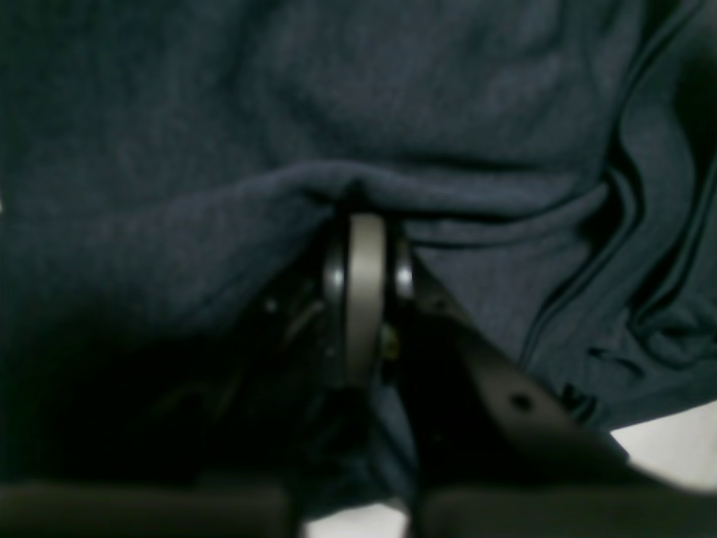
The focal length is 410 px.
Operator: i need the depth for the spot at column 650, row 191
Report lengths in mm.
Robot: 130 millimetres
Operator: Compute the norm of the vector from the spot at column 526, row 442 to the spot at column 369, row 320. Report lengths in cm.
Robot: 4.6 centimetres
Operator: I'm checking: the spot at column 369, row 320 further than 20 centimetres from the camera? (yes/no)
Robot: no
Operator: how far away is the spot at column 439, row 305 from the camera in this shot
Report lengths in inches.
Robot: 3.3 inches
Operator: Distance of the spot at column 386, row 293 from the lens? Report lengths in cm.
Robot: 9.4 centimetres
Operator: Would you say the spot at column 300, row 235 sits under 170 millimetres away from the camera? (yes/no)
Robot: yes
